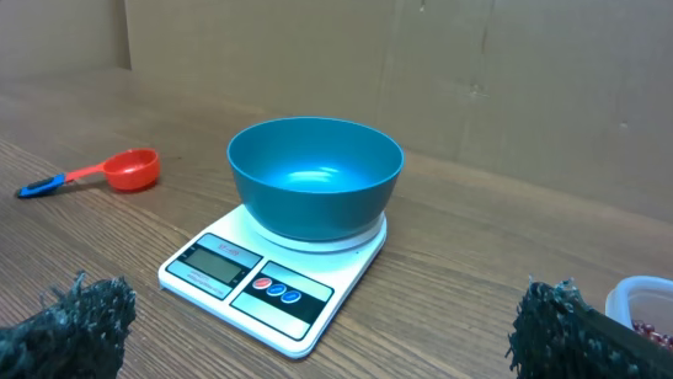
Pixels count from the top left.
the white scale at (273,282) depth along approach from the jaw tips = 187 mm
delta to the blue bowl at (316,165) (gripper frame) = 16 mm left, 130 mm down, 343 mm forward
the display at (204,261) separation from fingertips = 284 mm
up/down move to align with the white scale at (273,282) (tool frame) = 163 mm down
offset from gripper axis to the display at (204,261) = 111 mm left, 159 mm down
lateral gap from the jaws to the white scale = 47 mm left
